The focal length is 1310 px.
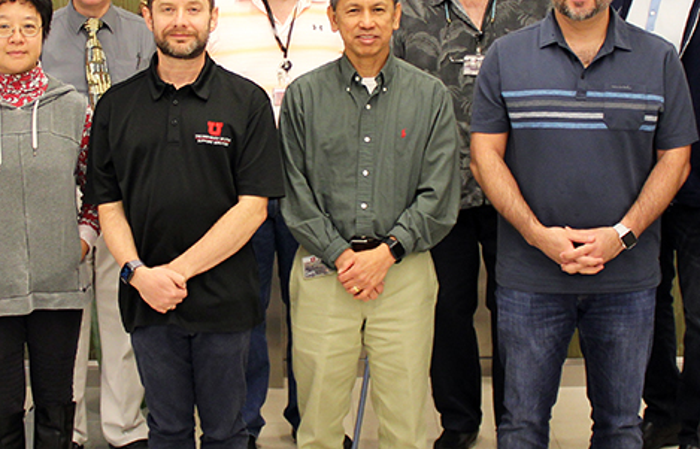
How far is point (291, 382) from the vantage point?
4.38 m

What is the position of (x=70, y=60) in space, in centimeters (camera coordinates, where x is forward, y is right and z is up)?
(426, -92, 54)

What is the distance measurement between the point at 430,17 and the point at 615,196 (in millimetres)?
1058

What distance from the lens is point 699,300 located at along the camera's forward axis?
4.07 m

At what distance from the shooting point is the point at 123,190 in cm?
324

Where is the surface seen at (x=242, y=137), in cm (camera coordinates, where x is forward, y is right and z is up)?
(320, -26, 21)

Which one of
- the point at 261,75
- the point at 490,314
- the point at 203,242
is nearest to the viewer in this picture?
the point at 203,242

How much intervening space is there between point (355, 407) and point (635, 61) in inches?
79.5

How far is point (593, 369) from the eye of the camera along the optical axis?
343 cm

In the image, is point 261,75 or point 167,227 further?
point 261,75

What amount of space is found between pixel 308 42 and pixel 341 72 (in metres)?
0.86

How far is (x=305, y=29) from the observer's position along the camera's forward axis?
416 cm

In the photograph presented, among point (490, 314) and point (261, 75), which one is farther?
point (490, 314)

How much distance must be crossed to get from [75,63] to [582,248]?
1882 mm

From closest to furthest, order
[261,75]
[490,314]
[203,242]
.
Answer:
[203,242] < [261,75] < [490,314]

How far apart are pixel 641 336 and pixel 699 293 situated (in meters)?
0.77

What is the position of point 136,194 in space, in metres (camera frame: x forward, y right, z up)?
(3.21, -0.53, 0.07)

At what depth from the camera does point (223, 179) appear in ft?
10.5

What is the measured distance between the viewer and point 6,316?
11.0ft

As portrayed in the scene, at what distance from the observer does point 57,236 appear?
3.33m

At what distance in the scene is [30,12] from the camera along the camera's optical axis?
132 inches

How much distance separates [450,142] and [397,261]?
33 cm
